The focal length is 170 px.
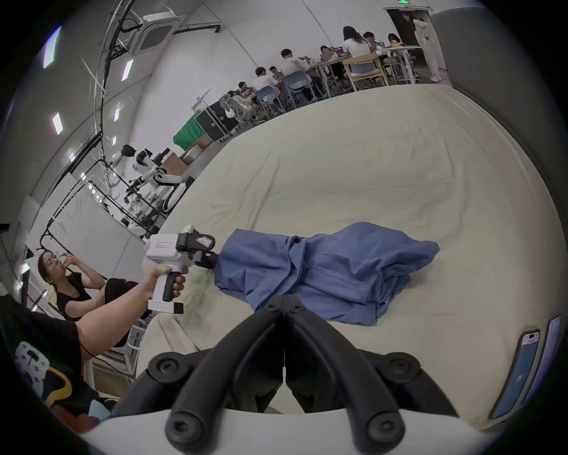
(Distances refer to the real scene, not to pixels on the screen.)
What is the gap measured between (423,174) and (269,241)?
37.5 cm

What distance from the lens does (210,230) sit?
582 mm

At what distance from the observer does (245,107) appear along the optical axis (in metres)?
3.05

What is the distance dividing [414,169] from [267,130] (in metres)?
0.99

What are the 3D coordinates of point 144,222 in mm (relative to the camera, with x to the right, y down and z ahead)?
(-3648, -131, 3427)

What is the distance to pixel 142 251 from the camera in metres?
1.58

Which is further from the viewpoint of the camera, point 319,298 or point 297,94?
point 297,94

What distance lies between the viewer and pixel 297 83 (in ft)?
7.23

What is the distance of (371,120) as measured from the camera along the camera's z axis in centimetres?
50.5

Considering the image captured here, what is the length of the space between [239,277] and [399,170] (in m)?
0.43

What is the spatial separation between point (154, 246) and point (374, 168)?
585 millimetres

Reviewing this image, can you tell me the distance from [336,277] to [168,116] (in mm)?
10246

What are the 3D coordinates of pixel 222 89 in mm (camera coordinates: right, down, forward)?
(-2473, -5531, 4937)

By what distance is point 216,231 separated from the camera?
0.56 metres

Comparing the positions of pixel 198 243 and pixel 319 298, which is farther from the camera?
pixel 198 243

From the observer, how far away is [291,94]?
246.8 cm

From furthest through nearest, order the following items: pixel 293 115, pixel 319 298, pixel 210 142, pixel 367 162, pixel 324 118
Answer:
1. pixel 210 142
2. pixel 293 115
3. pixel 324 118
4. pixel 367 162
5. pixel 319 298

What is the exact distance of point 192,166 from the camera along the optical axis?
18.301 ft

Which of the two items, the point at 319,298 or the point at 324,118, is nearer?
the point at 319,298

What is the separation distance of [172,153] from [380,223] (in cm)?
776.5

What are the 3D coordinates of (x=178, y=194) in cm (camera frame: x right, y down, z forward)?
(-164.2, -51.6, 226.6)

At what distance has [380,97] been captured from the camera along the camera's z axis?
606 millimetres

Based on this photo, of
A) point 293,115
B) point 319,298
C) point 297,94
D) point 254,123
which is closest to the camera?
point 319,298
